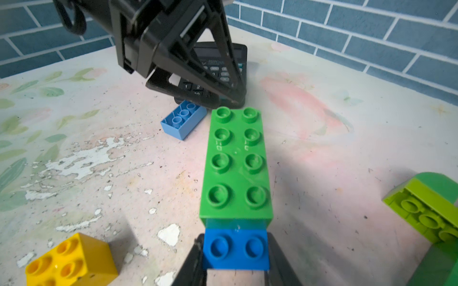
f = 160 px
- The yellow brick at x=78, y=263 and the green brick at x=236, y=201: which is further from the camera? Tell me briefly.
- Looks like the yellow brick.
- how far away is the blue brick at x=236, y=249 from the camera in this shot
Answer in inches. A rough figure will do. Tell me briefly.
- I'd say 3 inches.
